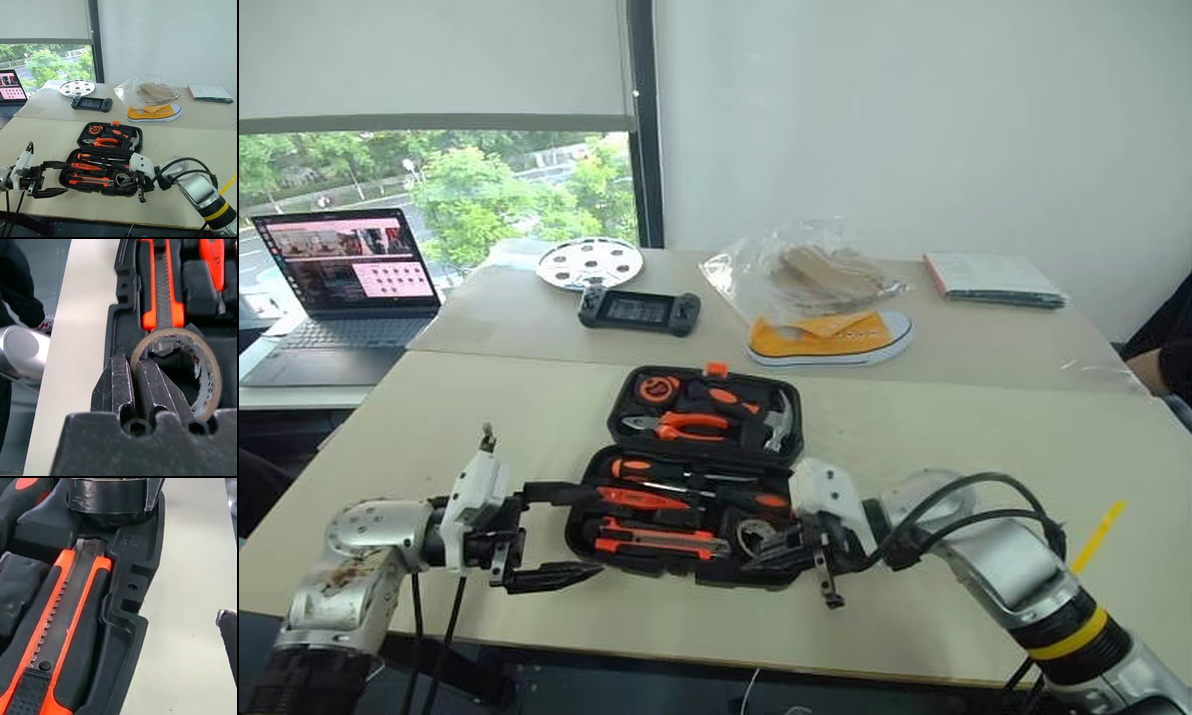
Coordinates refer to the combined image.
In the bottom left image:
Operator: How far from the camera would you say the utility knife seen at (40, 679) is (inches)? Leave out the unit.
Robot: 5.8
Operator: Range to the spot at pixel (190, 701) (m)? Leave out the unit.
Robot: 0.174
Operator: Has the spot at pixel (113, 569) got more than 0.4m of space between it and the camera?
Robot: No.
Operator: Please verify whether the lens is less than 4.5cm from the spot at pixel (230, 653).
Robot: No.
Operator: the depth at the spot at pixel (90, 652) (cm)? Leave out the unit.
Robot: 16.1
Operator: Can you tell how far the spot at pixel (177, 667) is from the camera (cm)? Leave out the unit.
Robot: 18.8
